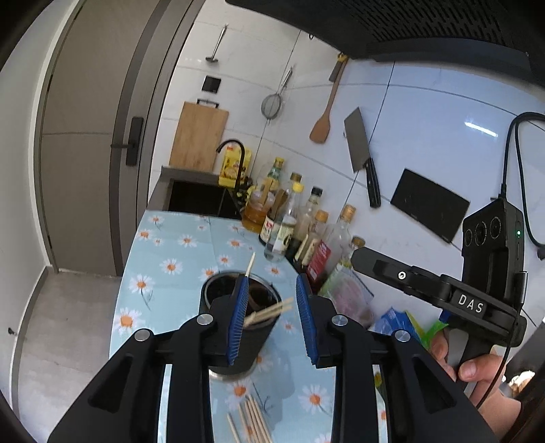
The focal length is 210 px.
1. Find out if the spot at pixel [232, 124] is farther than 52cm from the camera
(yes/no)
Yes.
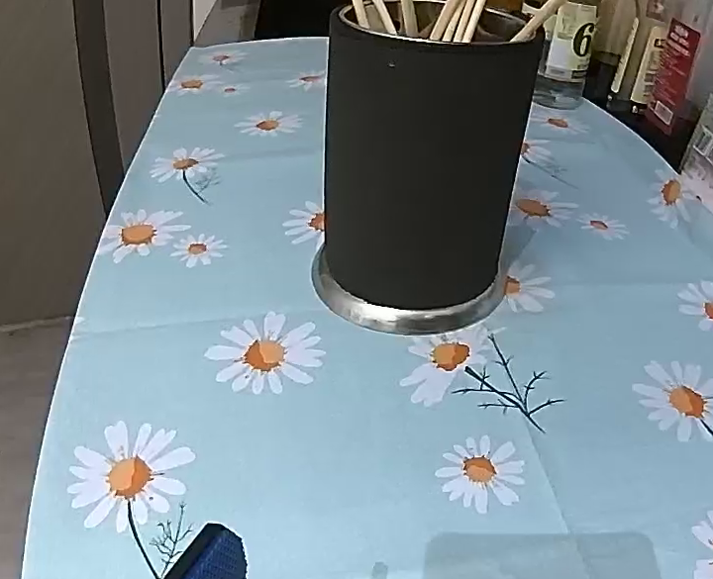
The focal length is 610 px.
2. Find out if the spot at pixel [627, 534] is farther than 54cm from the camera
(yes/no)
No.
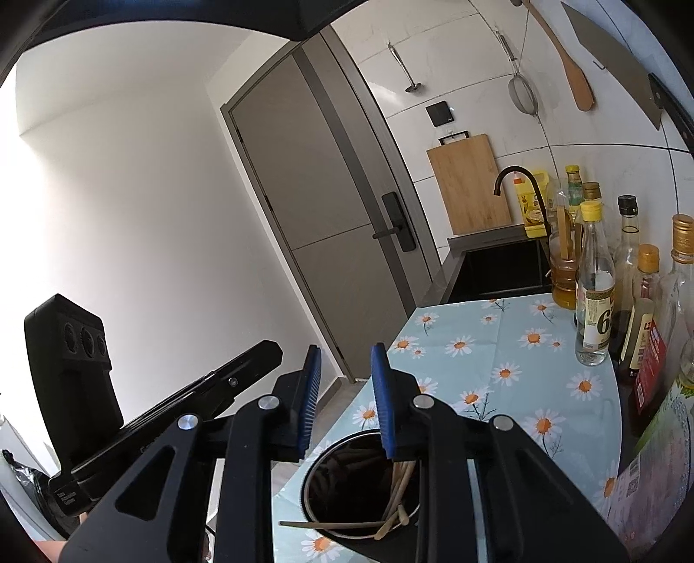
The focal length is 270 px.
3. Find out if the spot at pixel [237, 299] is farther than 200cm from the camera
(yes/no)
No.
